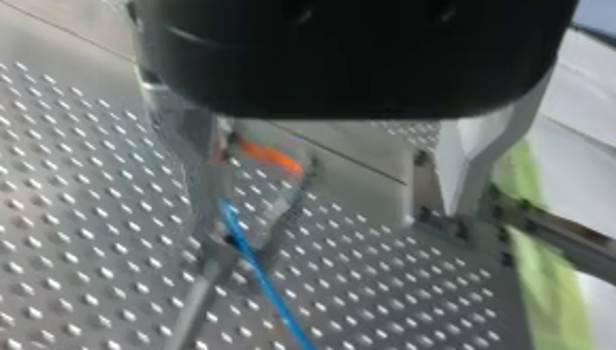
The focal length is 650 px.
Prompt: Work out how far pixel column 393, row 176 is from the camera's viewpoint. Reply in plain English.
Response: Around 53.3 cm.

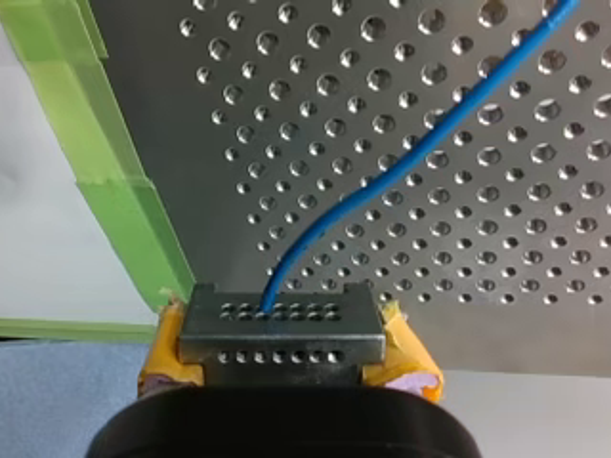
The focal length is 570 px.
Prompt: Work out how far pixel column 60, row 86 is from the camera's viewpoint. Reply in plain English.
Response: Around 25.9 cm.

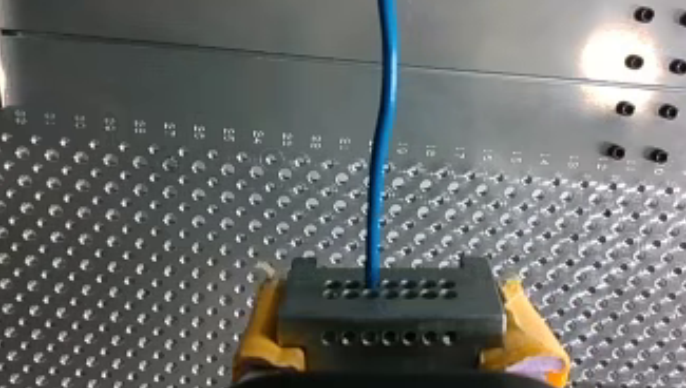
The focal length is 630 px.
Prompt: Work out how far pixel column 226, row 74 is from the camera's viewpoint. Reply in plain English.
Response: Around 43.2 cm.

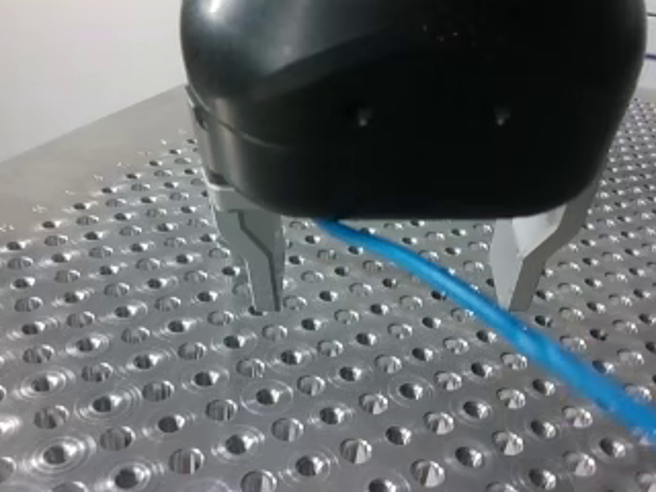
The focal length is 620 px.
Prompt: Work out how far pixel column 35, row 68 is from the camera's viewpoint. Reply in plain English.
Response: Around 139.5 cm.

